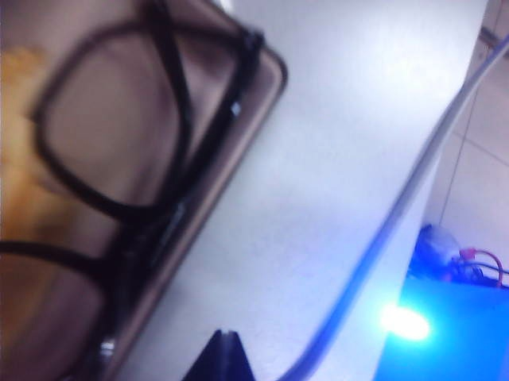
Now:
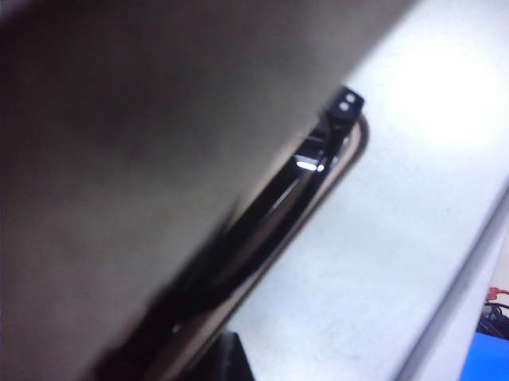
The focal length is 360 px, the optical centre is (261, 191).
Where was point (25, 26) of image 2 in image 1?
out of view
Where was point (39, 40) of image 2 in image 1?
out of view
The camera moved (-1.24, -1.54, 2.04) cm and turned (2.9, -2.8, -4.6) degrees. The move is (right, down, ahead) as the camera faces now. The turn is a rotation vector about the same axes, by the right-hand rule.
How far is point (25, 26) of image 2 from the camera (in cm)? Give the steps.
Match in image 1: out of view, so can't triangulate
Depth by eye: about 9.5 cm
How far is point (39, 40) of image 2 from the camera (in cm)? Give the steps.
Match in image 1: out of view, so can't triangulate
Depth by eye: about 9.7 cm
